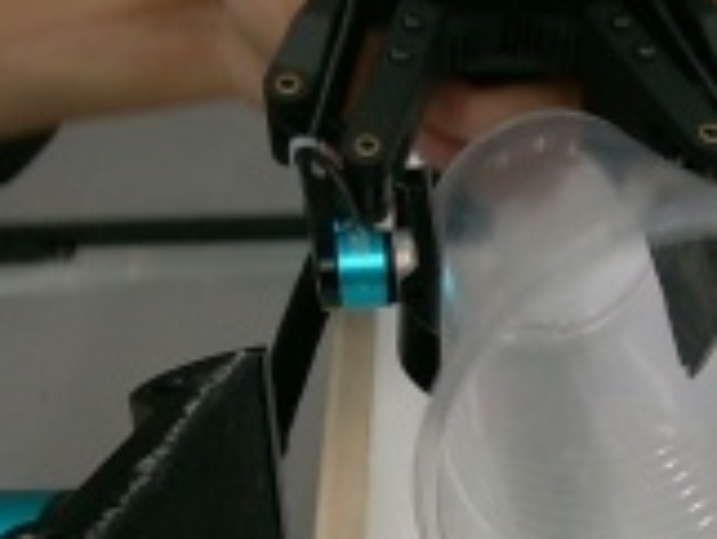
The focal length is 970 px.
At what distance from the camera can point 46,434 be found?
1558 mm

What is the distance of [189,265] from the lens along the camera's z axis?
1.885 m

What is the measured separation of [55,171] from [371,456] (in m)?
2.006

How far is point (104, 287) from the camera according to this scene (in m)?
1.865

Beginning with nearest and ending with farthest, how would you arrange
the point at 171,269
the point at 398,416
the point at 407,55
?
the point at 407,55, the point at 398,416, the point at 171,269

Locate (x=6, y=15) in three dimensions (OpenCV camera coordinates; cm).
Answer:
(-12.6, -9.2, 39.7)

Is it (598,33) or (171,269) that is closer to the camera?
(598,33)

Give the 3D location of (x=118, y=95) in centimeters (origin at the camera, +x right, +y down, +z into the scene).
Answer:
(-8.8, -6.5, 39.9)

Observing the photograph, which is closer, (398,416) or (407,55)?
(407,55)

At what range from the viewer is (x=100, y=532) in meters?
0.068

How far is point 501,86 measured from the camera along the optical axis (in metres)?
0.245

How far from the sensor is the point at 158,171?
215.7 cm

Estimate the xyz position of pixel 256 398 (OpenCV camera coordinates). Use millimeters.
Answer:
(-10, 13, 97)

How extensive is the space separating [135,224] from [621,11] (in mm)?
1839

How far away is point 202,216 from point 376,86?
180.9 centimetres

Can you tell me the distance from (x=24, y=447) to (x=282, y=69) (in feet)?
4.740

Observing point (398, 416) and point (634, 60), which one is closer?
point (634, 60)

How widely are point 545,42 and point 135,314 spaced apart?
1615mm

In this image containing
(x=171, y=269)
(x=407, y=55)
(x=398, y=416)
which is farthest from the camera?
(x=171, y=269)

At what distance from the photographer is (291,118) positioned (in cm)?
20.6

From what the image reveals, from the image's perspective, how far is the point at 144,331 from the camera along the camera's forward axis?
1.740m

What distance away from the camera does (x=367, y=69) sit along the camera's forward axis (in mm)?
224

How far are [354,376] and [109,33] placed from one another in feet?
0.498
